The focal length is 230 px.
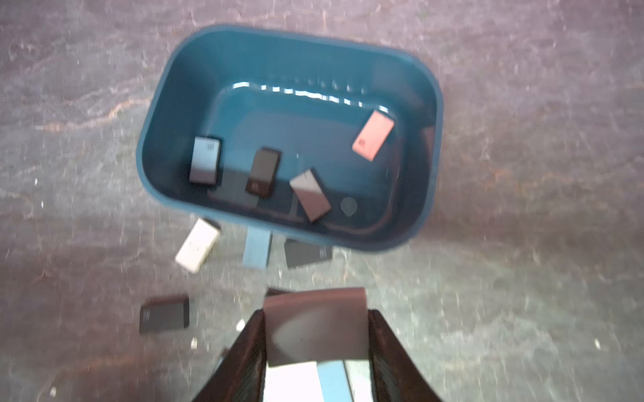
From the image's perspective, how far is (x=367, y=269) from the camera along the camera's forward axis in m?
0.23

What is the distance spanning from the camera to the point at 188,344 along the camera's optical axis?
0.22 metres

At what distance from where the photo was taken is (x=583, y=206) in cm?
22.4

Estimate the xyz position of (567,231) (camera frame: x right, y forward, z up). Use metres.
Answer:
(0.246, 0.221, -0.031)

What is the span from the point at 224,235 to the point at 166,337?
0.351 feet

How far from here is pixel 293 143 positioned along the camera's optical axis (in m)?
0.25

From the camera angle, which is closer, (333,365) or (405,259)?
(333,365)

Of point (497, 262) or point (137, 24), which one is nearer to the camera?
point (497, 262)

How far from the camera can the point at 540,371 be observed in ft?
0.66

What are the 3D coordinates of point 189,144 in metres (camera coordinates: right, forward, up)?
(-0.137, 0.240, 0.052)

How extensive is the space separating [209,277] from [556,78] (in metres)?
0.43

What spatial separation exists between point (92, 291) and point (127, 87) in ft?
0.74

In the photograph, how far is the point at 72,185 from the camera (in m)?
0.26

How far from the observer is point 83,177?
0.856 ft

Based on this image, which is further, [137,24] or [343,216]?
[137,24]

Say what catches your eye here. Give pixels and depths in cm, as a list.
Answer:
- storage box (296, 59): 22.2 cm

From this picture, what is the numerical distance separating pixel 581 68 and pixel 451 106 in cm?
15.0

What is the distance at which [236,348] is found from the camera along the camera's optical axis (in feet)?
0.24
